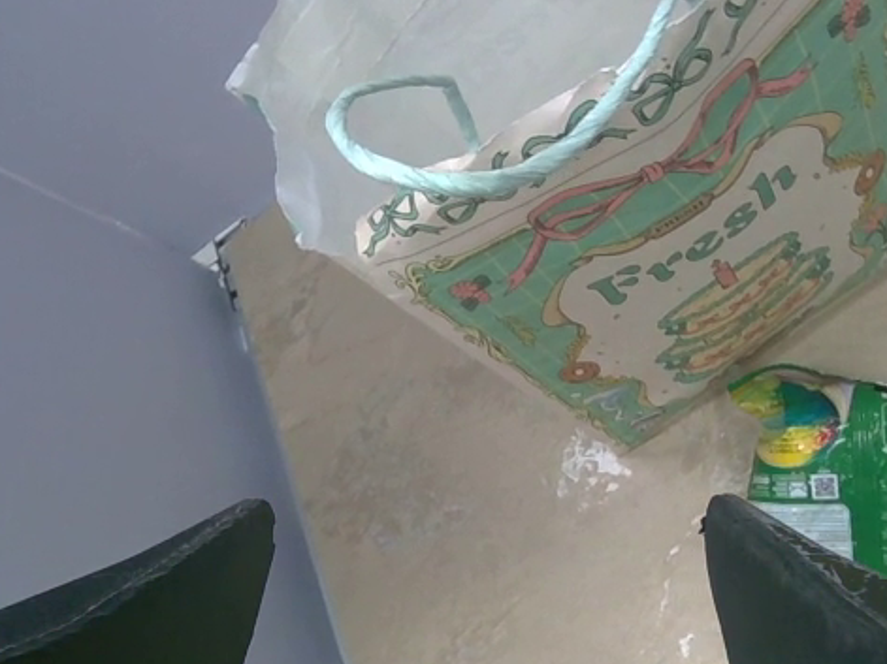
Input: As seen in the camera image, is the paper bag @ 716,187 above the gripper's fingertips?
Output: Yes.
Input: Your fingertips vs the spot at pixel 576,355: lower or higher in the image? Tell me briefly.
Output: In the image, the fingertips appear lower than the spot at pixel 576,355.
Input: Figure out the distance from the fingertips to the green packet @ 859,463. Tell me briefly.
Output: Measured at the fingertips, my distance to the green packet @ 859,463 is 0.255 m.
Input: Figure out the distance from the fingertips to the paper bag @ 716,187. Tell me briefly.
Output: Measured at the fingertips, my distance to the paper bag @ 716,187 is 0.154 m.
